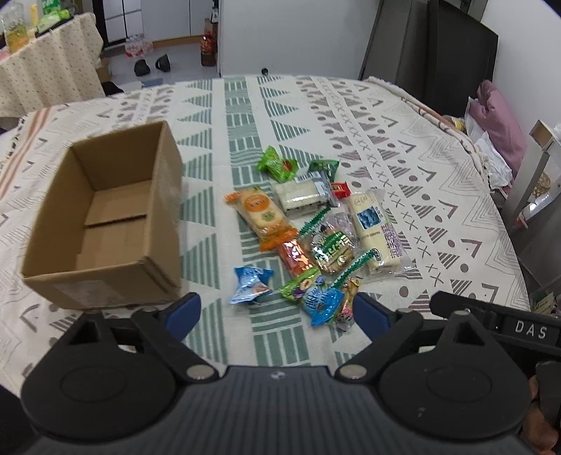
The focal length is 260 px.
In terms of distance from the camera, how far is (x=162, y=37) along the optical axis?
181.5 centimetres

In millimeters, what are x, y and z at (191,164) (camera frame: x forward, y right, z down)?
(375, -131, -105)

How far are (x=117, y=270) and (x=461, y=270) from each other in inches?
15.88

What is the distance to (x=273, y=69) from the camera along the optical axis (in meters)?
1.379

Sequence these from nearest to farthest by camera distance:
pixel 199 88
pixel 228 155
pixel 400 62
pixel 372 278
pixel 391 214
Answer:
pixel 372 278 → pixel 391 214 → pixel 228 155 → pixel 199 88 → pixel 400 62

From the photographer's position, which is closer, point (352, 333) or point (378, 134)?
point (352, 333)

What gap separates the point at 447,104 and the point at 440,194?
44.7 centimetres

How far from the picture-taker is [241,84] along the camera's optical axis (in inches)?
21.44

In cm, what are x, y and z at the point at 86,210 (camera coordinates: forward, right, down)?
(29.2, -26.5, -3.2)

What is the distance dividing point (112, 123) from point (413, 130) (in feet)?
2.172

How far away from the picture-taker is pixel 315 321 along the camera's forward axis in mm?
251

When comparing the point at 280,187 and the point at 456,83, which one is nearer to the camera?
the point at 280,187

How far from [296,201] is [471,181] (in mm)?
354

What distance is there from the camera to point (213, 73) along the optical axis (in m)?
1.508

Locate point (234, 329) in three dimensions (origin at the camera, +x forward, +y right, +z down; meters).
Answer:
(0.248, -0.043, 0.096)

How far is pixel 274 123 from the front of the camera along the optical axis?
1.486ft

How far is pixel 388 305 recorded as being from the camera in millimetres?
270

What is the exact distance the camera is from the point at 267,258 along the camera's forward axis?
0.294 meters

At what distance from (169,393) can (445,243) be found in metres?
0.389

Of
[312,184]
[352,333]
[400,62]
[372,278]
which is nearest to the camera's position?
[352,333]

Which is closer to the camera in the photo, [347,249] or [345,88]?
[347,249]

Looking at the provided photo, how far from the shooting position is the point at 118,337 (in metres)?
0.077

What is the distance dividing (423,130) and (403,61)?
301 millimetres
